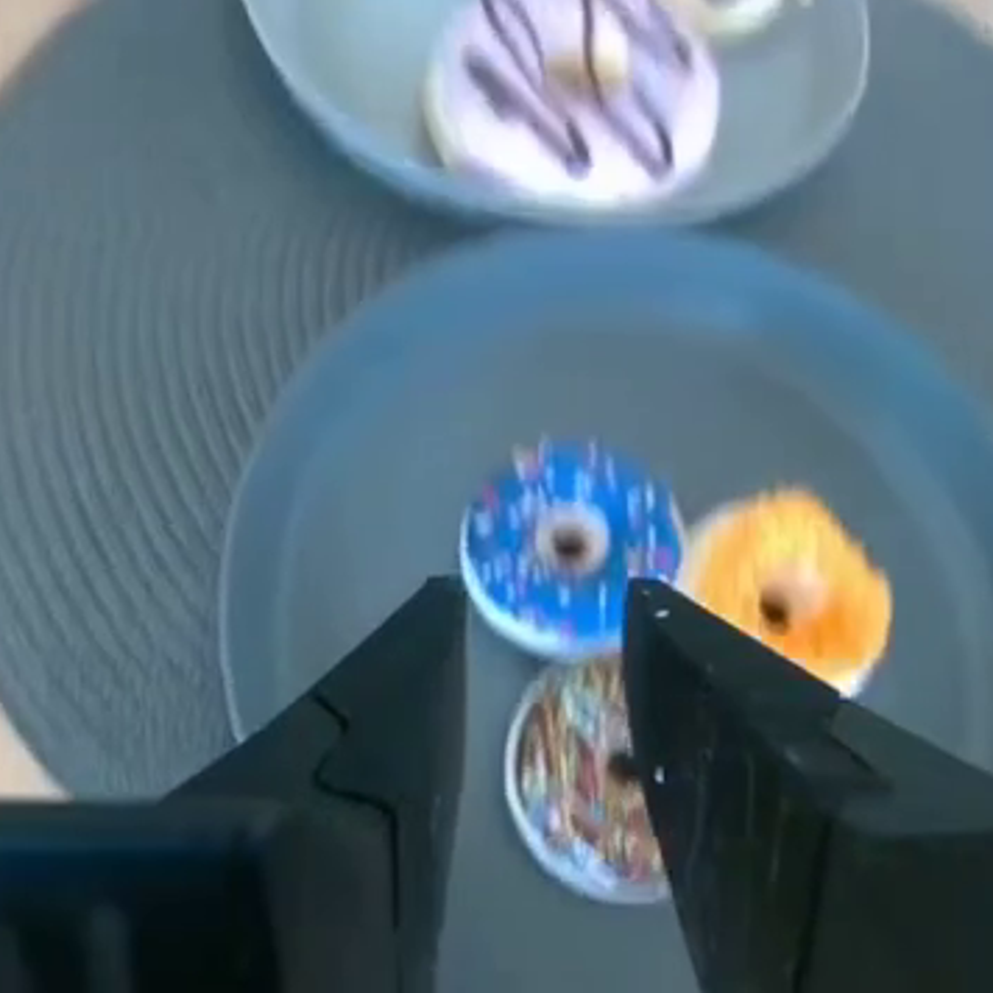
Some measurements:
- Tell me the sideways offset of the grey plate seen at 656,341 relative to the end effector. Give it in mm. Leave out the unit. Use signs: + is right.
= +47
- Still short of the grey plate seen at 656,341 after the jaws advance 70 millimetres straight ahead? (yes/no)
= Yes.
